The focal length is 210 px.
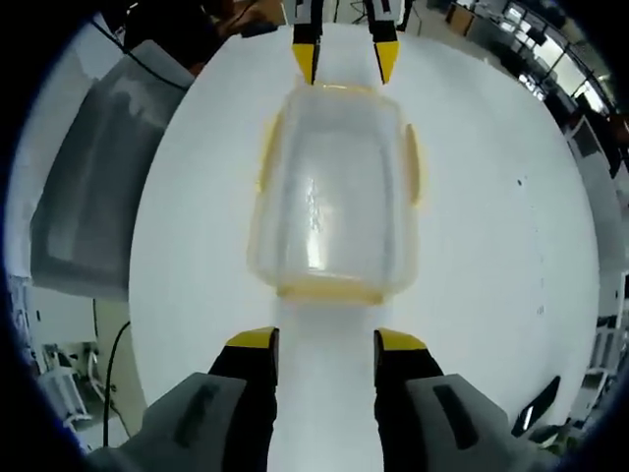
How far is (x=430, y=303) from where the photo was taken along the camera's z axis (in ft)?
0.598

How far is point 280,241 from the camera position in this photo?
0.196m

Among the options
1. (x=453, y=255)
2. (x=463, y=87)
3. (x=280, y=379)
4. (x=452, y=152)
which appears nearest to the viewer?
(x=280, y=379)

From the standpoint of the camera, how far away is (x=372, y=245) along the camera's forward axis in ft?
0.640

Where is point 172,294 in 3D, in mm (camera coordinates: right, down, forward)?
(-169, 62, 183)

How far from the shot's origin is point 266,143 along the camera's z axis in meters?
0.221

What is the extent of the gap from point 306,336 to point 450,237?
18.0 cm

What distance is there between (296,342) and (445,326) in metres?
0.153

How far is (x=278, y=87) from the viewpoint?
0.807 ft

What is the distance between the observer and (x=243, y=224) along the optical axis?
20.0 centimetres

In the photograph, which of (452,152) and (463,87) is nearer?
(452,152)

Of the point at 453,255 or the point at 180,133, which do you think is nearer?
the point at 453,255

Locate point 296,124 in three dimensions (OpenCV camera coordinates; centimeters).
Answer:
(-3.3, -14.1, 22.7)

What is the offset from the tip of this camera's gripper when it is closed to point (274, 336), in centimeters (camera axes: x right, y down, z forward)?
(-3.5, -0.7, -3.3)

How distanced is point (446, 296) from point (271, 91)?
0.348 metres

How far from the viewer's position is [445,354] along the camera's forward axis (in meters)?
0.170

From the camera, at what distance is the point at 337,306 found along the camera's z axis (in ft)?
0.601

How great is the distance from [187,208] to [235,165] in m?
0.076

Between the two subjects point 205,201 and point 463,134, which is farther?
point 463,134

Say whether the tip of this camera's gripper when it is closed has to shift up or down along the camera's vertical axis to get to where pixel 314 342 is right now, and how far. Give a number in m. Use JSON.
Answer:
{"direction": "down", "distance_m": 0.040}

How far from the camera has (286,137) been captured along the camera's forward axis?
223 mm

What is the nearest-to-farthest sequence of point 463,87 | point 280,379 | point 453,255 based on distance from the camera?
point 280,379 → point 453,255 → point 463,87

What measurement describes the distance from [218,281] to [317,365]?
0.126m

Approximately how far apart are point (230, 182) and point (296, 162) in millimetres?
77

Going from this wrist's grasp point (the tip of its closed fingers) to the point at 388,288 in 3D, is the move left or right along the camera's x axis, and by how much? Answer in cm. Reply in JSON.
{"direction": "right", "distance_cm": 5.1}

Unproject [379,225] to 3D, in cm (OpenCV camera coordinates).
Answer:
(5.6, -1.3, 19.9)

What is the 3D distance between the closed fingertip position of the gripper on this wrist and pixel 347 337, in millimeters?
62
